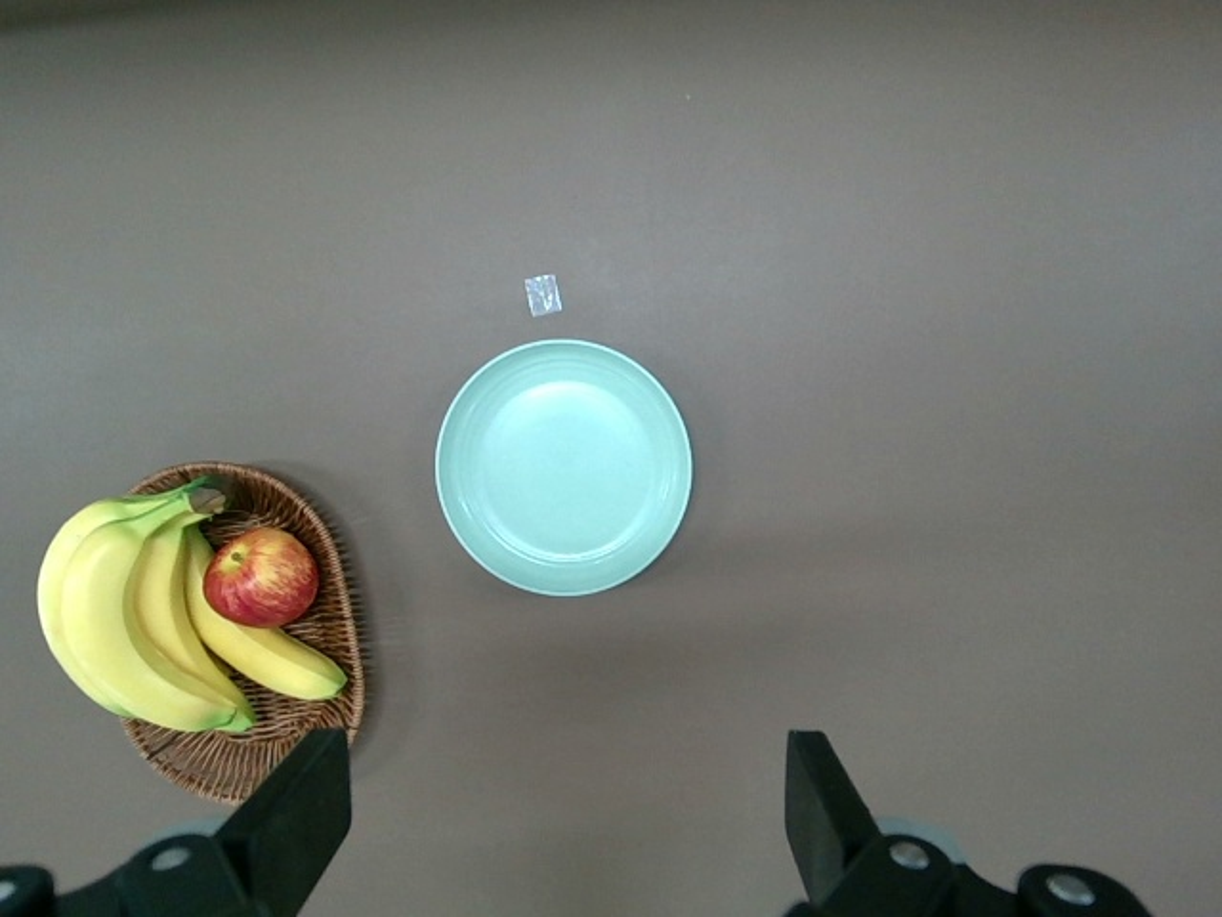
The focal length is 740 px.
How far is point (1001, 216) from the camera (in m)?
0.560
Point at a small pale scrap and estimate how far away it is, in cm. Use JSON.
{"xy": [541, 287], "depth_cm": 57.7}
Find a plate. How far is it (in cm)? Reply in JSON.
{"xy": [562, 444], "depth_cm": 58.5}
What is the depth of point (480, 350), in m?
0.583
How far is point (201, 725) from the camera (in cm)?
54.6
